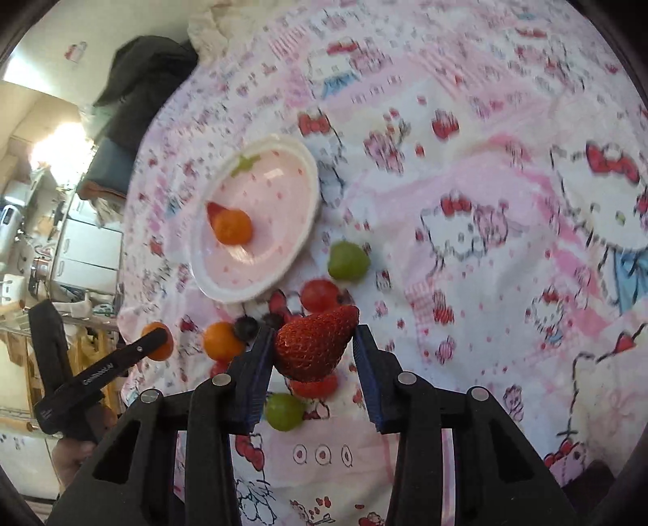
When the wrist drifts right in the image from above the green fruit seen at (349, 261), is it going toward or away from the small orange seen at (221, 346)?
Away from
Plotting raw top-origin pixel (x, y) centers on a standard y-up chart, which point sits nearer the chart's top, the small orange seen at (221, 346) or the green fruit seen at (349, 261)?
The small orange
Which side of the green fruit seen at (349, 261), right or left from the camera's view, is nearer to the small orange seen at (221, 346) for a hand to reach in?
Left
